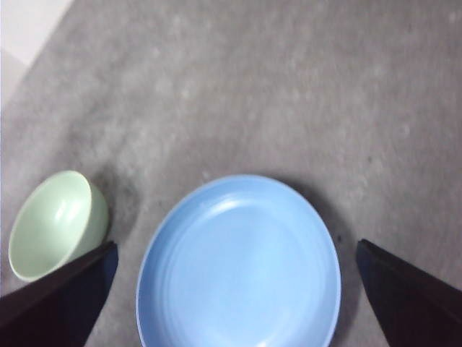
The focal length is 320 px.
By how much should the gripper move forward to bring its tips level with the green bowl near (58, 224)?
=> 12.0 inches
The green bowl near (58, 224), relative to the gripper: left side or right side?
=> left
